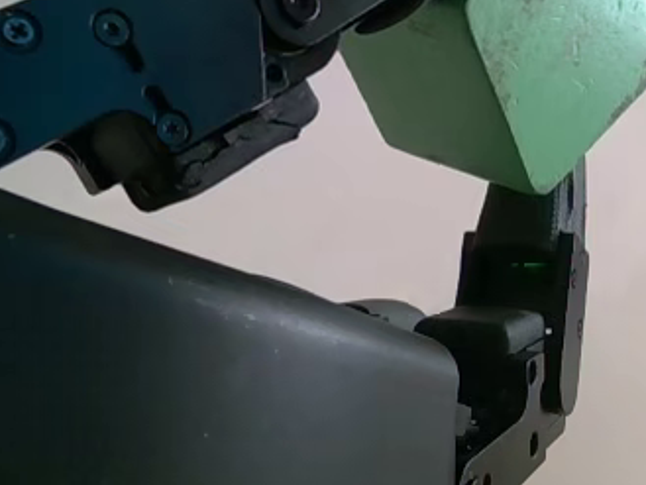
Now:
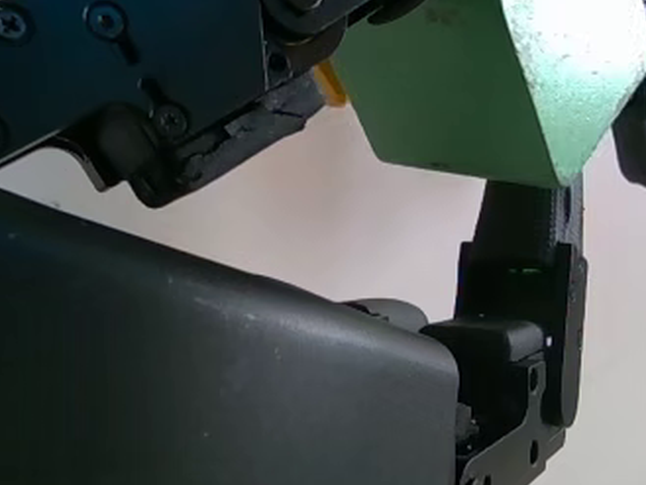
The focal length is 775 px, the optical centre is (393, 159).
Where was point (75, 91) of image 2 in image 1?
on the gripper
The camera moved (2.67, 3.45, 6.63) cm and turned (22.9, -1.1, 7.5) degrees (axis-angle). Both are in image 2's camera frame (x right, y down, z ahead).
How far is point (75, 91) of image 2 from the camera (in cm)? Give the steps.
In image 1: it moves with the camera, so can't triangulate
Depth ≈ 7.7 cm
